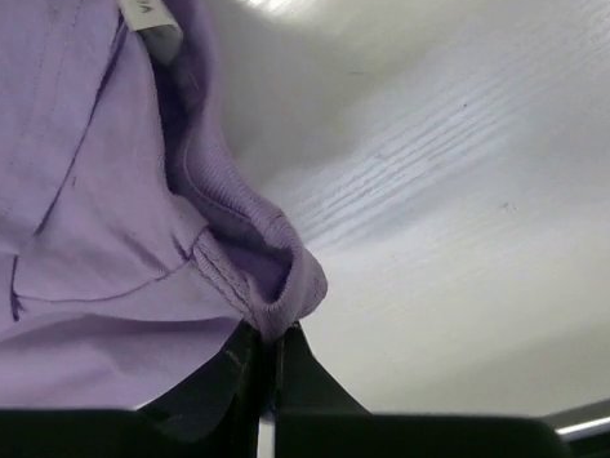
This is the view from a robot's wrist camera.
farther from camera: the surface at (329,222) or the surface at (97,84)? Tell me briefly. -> The surface at (329,222) is farther.
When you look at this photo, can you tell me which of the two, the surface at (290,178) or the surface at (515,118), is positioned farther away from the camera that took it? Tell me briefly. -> The surface at (290,178) is the farther one.
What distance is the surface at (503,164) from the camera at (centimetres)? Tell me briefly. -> Approximately 17.2 centimeters.
